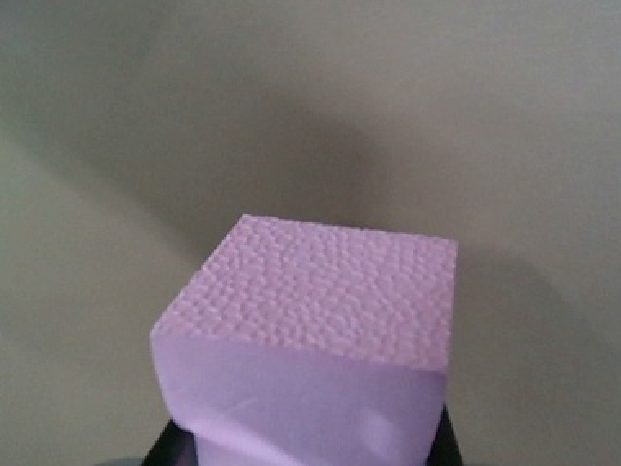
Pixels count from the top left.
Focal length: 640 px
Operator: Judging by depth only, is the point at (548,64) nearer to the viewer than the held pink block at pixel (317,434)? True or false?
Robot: False.
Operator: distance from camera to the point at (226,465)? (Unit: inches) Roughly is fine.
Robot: About 5 inches.
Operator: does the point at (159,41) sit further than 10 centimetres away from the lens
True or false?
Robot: True.
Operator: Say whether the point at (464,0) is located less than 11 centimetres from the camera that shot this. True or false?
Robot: False.
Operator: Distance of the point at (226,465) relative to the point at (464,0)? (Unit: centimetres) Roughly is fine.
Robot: Estimated: 14 centimetres.
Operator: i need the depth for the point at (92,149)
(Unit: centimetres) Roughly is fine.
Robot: The point at (92,149) sits about 25 centimetres away.
